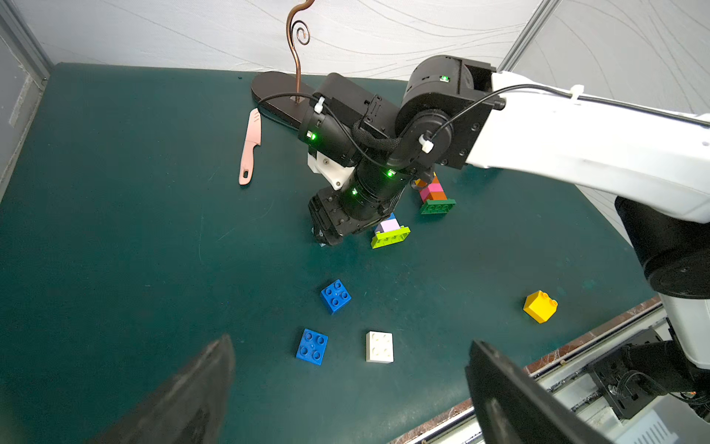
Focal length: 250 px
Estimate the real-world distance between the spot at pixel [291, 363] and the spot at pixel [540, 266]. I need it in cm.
Around 47.9 cm, point to point.
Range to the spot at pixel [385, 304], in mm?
The depth is 372 mm.
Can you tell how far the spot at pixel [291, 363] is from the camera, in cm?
I'd say 30.8 cm.
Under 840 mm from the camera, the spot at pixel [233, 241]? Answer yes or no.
Yes
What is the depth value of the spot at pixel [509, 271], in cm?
Its depth is about 45.7 cm.
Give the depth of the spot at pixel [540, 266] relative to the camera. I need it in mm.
Approximately 480 mm.
